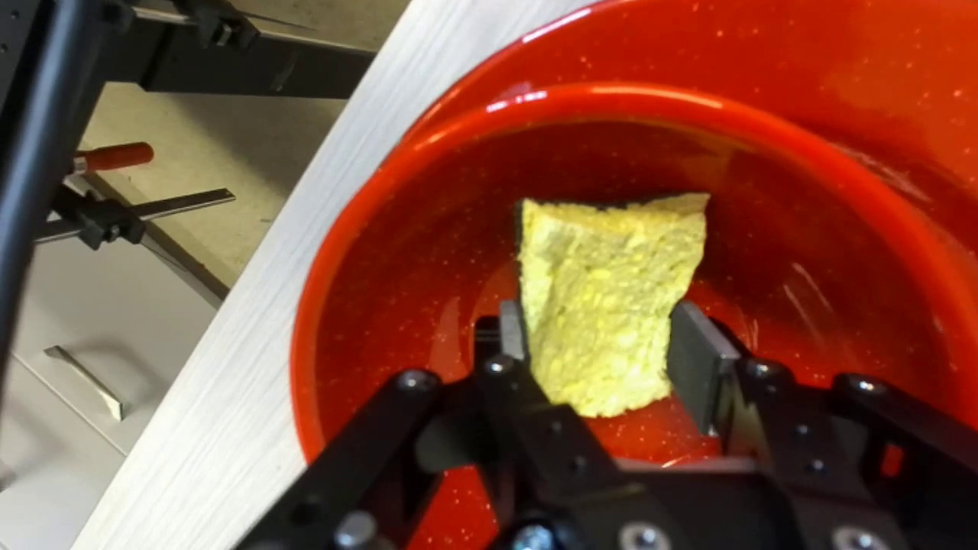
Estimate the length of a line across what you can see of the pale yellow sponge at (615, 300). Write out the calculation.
Actual size ≈ 6.3 cm
Edges: (612, 207), (620, 413)
Size in the image = √((620 − 612)² + (413 − 207)²) = 206 px
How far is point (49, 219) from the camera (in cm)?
45.6
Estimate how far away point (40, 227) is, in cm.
42.4
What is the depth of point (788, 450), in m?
0.09
